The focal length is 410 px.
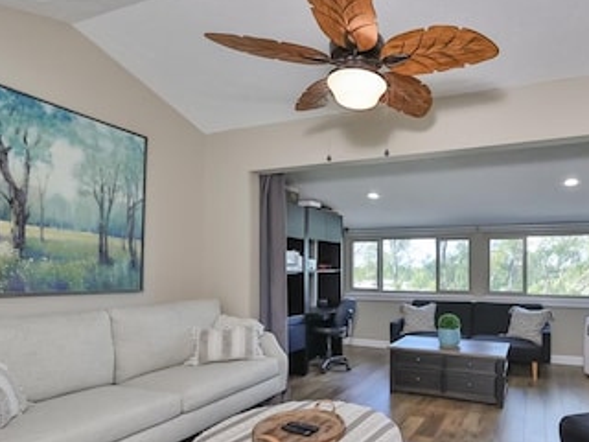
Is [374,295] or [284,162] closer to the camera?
[284,162]

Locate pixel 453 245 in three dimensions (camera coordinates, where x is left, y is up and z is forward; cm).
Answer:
(-260, -40, 621)

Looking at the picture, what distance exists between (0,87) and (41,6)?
535mm

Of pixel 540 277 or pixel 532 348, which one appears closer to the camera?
pixel 532 348

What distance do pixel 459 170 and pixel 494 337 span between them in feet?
7.32

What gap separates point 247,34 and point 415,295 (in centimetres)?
487

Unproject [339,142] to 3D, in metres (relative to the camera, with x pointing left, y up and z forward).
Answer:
(-0.42, 0.62, 3.45)

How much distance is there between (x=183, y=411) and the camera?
8.84 ft

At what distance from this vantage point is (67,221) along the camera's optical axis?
3273mm

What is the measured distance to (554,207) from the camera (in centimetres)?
471

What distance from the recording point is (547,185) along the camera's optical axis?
4.16 m

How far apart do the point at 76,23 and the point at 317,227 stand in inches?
133

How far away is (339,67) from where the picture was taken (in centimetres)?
188

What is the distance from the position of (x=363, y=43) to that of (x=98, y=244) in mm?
2527

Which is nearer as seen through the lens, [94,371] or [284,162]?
[94,371]

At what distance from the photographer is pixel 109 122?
3577 millimetres

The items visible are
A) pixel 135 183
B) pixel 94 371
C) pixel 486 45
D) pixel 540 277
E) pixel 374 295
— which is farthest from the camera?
pixel 374 295

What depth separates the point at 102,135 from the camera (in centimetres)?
352

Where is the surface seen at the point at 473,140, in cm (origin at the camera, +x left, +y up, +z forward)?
(-130, 57, 279)

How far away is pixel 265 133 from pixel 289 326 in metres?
2.21

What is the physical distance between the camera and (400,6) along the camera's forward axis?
2.26 meters

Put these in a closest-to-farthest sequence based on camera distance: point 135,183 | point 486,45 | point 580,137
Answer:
point 486,45 → point 580,137 → point 135,183

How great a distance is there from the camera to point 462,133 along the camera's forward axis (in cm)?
284
